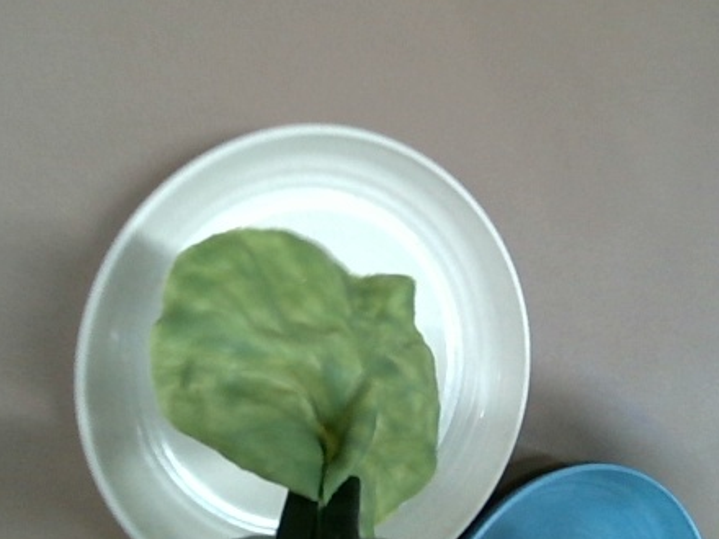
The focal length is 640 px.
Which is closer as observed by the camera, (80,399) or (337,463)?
(337,463)

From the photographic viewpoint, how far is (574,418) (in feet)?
1.11

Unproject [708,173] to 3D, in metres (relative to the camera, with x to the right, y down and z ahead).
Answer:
(0.214, -0.058, 0.386)

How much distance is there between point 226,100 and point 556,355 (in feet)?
0.69

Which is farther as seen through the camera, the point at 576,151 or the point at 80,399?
the point at 576,151

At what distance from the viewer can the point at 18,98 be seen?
0.770 feet

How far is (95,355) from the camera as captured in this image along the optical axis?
221mm

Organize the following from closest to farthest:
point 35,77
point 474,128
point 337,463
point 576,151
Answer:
point 337,463 < point 35,77 < point 474,128 < point 576,151

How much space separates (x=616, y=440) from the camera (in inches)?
13.77

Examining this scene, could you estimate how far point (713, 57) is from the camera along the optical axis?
39.0cm

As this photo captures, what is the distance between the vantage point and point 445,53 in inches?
12.21

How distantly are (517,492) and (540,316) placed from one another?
9.0 centimetres

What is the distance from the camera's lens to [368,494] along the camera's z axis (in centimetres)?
15.5

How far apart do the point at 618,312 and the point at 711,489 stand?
0.444 ft

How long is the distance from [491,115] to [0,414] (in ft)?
0.83

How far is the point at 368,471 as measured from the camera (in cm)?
16.4

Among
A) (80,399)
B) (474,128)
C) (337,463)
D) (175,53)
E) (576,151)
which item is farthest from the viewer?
(576,151)

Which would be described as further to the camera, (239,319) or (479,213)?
(479,213)

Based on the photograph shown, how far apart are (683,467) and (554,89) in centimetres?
23.5

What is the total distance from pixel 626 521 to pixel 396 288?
244 millimetres

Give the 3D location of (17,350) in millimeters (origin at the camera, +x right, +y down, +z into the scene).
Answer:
(-126, 30, 231)

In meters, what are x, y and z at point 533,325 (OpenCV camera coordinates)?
(0.090, 0.030, 0.328)

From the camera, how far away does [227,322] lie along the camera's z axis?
16.4 cm
